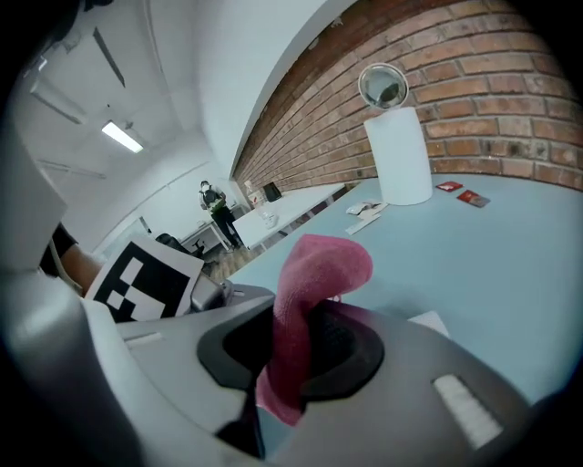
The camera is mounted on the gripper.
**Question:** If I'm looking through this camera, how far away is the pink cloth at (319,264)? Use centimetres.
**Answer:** It's roughly 9.5 cm from the lens.

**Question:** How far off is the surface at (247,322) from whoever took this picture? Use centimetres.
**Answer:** 6.4 cm, roughly.

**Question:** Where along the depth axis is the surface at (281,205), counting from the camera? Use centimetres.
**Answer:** Looks like 88.4 cm.

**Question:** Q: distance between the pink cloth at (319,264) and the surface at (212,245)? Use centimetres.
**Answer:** Roughly 380.6 cm in a straight line.

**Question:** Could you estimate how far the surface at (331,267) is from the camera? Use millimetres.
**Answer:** 95 mm, roughly.

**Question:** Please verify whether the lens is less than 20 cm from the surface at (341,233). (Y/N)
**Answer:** N.

